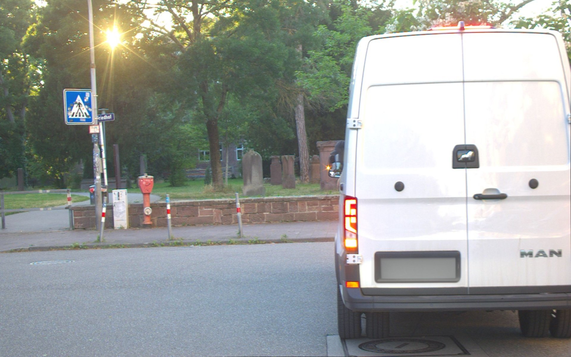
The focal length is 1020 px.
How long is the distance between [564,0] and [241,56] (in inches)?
670

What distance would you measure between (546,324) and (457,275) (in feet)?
4.25

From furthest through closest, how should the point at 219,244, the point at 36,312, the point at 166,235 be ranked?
the point at 166,235
the point at 219,244
the point at 36,312

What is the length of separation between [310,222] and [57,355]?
15685mm

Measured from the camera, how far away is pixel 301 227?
23.2 m

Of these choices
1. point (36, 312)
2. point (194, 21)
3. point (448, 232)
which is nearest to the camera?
point (448, 232)

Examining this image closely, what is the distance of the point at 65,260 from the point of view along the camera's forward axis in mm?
18496

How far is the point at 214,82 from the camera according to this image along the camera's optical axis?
44626mm

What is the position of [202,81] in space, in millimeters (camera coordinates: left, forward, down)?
(3170, 39641, -3590)

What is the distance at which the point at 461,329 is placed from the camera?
9448 mm

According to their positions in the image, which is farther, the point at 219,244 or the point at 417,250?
the point at 219,244

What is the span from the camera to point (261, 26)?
132 feet

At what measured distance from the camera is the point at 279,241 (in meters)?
20.9

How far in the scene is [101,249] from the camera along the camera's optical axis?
21.2m

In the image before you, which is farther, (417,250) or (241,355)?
(241,355)

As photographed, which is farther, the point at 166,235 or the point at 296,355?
the point at 166,235

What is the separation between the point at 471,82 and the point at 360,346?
7.51ft

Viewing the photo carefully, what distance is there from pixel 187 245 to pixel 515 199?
45.8 feet

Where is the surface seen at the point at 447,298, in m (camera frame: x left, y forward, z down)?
(-1.24, 7.72, 0.93)

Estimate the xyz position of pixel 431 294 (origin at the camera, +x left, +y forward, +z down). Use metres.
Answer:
(-1.12, 7.71, 0.90)

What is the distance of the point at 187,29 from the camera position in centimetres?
5044

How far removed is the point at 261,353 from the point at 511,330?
8.21ft

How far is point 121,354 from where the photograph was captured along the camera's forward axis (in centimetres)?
846
